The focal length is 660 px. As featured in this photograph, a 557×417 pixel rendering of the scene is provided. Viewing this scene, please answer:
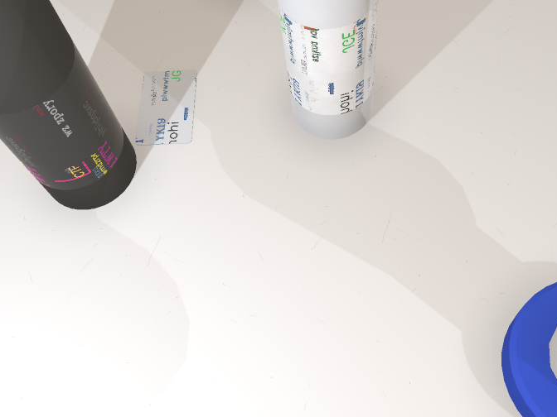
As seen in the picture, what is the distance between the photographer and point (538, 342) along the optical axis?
0.474m

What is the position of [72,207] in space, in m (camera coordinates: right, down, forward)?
(-0.188, -0.001, 0.597)

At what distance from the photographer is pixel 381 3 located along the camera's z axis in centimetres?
67.1

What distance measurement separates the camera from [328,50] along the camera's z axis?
49.2 cm

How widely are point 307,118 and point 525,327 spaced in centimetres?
25.2

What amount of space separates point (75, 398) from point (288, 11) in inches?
13.54

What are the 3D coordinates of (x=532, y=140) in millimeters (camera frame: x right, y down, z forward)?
(226, -61, 585)

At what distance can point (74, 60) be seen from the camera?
0.475 meters

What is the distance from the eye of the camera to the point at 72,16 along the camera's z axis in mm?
705

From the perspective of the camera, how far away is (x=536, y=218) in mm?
552

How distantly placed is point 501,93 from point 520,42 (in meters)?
0.063

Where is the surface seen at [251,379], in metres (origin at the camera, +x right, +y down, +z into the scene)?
(-0.021, 0.135, 0.517)

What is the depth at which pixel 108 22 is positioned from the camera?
27.40 inches

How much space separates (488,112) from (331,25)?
20.9 centimetres

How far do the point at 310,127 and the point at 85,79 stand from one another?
205 millimetres

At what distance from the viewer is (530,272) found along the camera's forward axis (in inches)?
20.97

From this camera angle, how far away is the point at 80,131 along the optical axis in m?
0.509

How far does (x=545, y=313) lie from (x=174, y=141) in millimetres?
355
